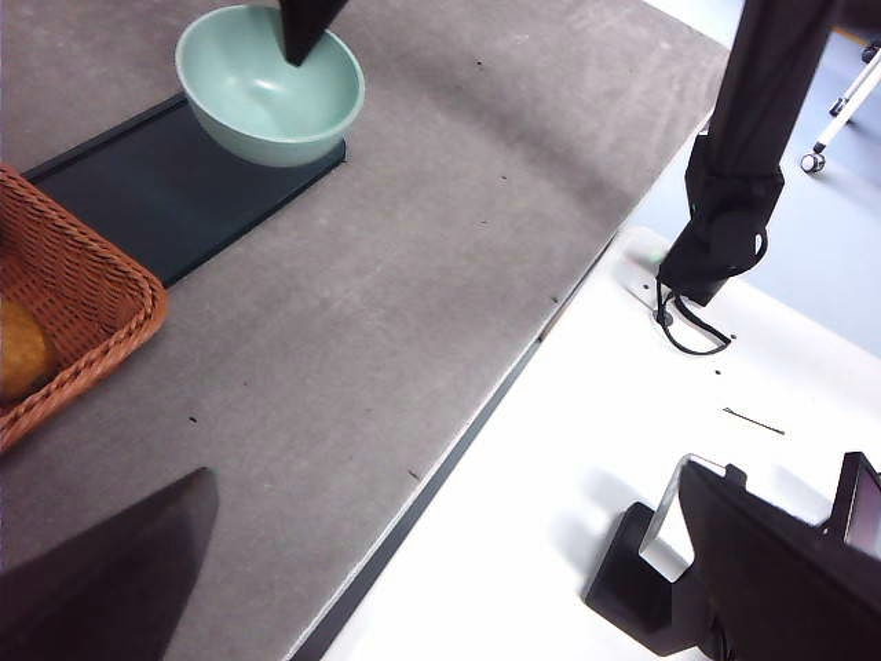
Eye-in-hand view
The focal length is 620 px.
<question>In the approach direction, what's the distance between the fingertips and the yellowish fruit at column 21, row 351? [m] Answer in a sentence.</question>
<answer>The axial distance from the jaws to the yellowish fruit at column 21, row 351 is 0.249 m.</answer>
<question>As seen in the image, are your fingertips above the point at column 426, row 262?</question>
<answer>No.</answer>
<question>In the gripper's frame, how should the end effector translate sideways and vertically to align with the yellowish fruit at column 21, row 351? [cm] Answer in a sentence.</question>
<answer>Aligning the claw with the yellowish fruit at column 21, row 351 in the end effector's frame takes 26.3 cm to the left and 7.5 cm down.</answer>
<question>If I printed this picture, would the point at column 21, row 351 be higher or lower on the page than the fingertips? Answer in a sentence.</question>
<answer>In the picture, the point at column 21, row 351 appears higher than the fingertips.</answer>
